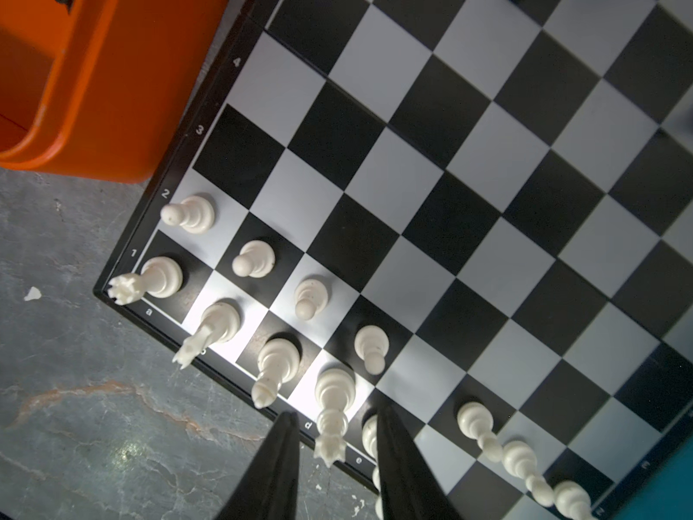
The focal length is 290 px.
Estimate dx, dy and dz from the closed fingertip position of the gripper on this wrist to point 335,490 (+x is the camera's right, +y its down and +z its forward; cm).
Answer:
(-0.2, 7.7, 7.8)

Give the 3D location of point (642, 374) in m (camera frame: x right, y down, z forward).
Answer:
(0.140, 0.051, 0.143)

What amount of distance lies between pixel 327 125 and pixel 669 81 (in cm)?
14.2

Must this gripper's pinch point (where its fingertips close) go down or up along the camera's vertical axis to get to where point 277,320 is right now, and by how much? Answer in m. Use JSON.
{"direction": "up", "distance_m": 0.023}

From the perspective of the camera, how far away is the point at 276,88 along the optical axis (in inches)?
4.95

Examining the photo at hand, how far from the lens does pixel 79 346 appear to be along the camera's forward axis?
0.527 ft

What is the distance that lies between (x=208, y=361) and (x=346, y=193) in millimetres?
103

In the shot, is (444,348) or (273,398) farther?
(444,348)

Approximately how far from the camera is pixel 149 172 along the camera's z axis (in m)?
0.138

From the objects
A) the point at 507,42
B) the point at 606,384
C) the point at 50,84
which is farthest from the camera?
the point at 606,384

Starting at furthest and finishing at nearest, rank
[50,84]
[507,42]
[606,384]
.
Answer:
1. [606,384]
2. [507,42]
3. [50,84]

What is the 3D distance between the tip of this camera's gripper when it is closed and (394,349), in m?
0.055

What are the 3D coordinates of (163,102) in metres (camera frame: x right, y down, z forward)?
(-0.079, -0.063, 0.122)

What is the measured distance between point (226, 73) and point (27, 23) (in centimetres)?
10.5

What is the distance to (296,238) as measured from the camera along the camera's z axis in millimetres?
135

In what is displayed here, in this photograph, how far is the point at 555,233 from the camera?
0.438 ft

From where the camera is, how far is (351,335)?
140 mm

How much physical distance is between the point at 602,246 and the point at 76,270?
264 millimetres

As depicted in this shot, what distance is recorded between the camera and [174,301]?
0.139 metres

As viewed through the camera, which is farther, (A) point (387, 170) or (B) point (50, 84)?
(A) point (387, 170)

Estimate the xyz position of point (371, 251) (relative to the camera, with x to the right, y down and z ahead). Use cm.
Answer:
(1.1, -0.4, 13.5)

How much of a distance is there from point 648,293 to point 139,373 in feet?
0.858

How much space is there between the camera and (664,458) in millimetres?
149

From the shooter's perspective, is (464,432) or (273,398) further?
(464,432)

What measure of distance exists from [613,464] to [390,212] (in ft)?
0.534

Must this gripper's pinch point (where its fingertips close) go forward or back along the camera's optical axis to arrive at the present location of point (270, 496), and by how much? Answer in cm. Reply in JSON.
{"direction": "back", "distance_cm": 3.4}

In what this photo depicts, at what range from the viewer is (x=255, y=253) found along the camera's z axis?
126 millimetres
